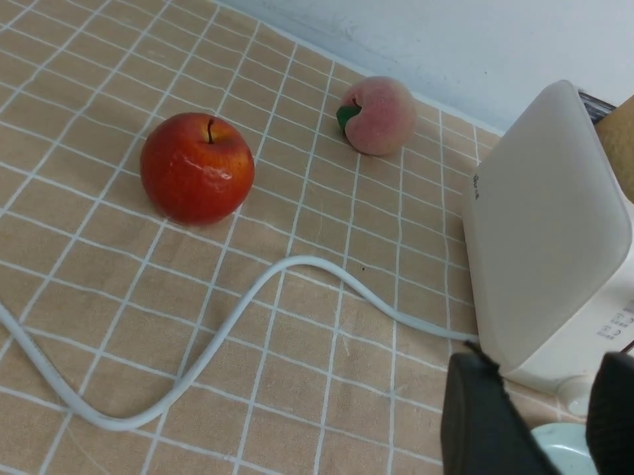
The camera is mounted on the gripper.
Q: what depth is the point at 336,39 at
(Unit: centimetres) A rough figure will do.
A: 75 centimetres
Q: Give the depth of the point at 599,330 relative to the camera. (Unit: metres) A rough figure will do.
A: 0.39 metres
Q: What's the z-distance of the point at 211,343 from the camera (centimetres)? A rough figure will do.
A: 38 centimetres
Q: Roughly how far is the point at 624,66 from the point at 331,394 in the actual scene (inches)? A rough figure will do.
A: 22 inches
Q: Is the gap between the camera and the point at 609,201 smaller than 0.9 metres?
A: yes
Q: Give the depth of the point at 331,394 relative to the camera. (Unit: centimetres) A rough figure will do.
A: 40 centimetres
